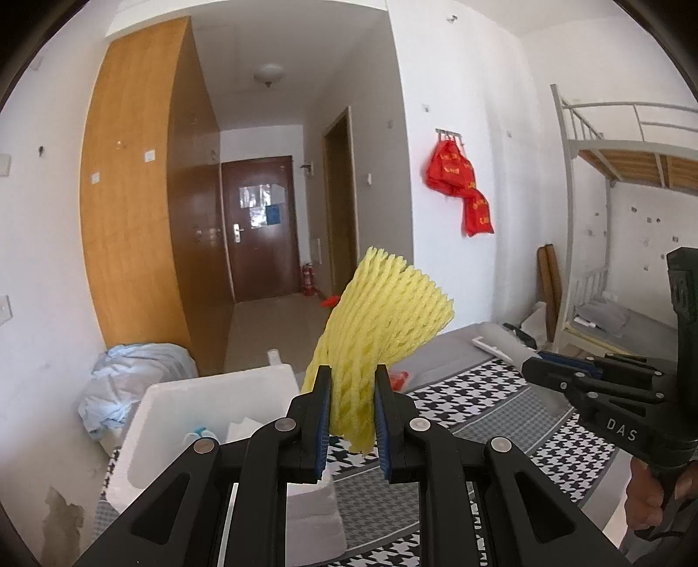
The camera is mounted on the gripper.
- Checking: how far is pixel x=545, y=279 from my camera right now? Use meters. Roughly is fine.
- 1.91 m
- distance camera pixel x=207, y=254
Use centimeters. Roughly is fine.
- 205 cm
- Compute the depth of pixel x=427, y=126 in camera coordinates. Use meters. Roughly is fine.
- 1.26 m
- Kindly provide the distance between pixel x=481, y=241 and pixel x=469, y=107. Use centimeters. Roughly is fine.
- 94 cm
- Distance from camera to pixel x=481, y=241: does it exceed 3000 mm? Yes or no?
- No
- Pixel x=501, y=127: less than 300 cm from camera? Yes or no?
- Yes
